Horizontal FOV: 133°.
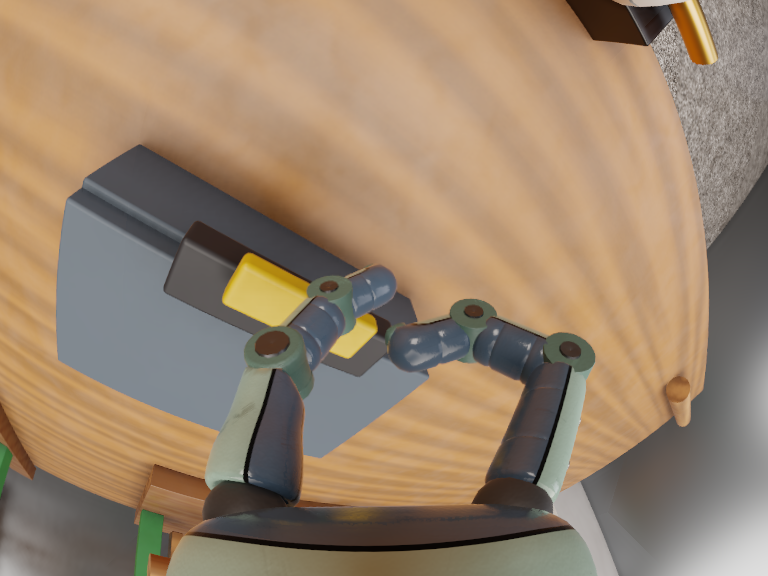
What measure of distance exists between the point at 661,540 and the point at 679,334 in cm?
180.0

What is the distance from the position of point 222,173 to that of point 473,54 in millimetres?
161

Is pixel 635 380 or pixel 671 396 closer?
pixel 635 380

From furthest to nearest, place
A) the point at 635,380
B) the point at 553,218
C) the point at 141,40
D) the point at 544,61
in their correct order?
the point at 635,380 → the point at 553,218 → the point at 544,61 → the point at 141,40

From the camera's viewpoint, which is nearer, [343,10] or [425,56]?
[343,10]

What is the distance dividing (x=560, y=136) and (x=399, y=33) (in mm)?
126

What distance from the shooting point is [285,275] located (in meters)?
0.096

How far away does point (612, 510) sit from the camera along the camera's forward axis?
1.345m

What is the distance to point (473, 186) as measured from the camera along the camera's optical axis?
20.4cm

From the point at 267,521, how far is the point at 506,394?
400 mm

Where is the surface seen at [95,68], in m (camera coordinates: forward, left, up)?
(0.109, 0.168, 0.128)

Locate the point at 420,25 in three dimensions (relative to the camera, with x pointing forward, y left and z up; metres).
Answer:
(0.138, -0.019, 0.140)

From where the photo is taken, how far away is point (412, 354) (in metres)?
0.064

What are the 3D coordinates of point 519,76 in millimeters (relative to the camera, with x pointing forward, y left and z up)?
(160, -82, 127)

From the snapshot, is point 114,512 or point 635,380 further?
point 114,512

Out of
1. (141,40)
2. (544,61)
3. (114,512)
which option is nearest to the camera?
(141,40)

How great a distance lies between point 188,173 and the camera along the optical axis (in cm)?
16.3

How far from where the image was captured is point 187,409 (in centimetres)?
18.5

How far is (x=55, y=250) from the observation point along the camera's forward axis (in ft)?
0.552

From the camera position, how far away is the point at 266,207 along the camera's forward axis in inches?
7.50

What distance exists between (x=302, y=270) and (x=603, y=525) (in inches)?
90.92

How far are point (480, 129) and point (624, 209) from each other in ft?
0.536

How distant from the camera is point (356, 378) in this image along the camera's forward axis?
18.7 cm
